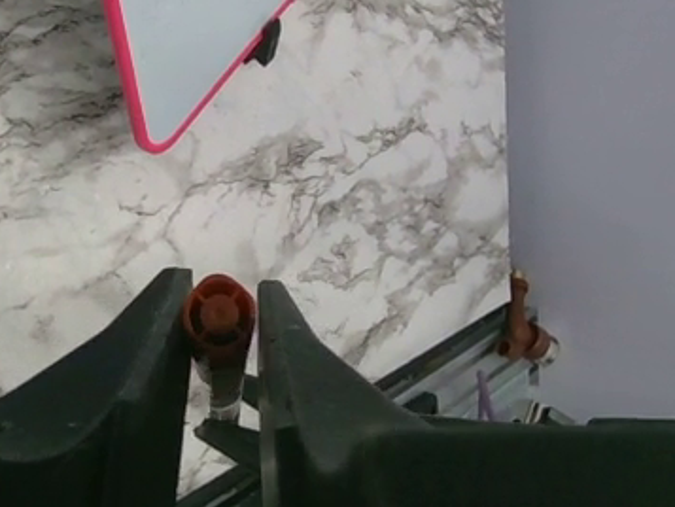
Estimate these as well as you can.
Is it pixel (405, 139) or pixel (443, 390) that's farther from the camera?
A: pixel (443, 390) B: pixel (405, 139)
A
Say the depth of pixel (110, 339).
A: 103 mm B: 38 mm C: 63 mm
A
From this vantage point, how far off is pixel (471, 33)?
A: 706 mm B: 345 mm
A
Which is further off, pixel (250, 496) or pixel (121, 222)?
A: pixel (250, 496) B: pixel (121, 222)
A
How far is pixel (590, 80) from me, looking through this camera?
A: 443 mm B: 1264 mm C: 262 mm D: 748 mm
D
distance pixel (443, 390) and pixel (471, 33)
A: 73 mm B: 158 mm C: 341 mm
C
